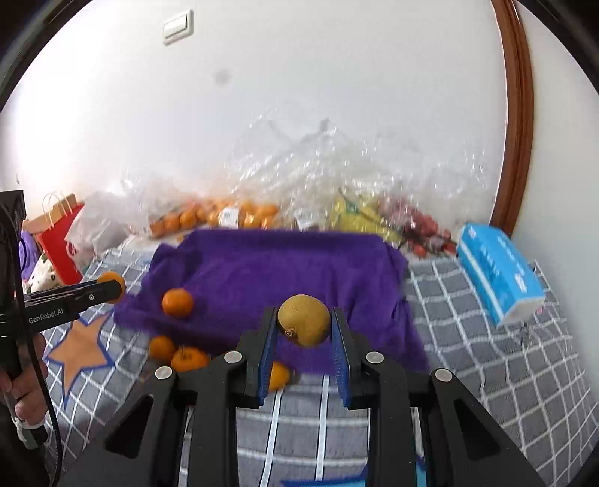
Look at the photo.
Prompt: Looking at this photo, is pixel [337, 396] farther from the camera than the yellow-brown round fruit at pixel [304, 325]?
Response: yes

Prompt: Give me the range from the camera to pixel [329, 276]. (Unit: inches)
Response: 12.5 in

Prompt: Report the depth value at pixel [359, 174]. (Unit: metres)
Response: 0.366 m

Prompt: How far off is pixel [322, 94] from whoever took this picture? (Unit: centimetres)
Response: 37.8 cm

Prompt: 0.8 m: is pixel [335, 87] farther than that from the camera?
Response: no

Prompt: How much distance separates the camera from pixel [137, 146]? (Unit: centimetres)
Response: 46.1 cm

